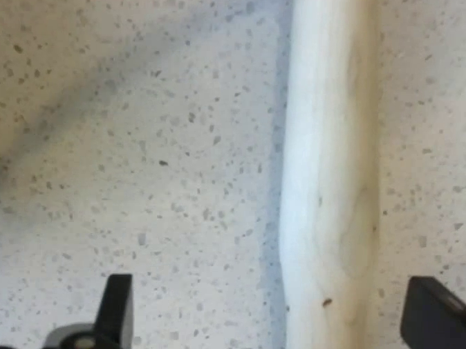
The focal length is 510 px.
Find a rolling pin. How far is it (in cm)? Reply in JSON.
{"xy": [329, 216], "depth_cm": 19.1}
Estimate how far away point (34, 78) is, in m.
0.23
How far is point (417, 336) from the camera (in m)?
0.15
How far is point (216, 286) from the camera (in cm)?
23.6
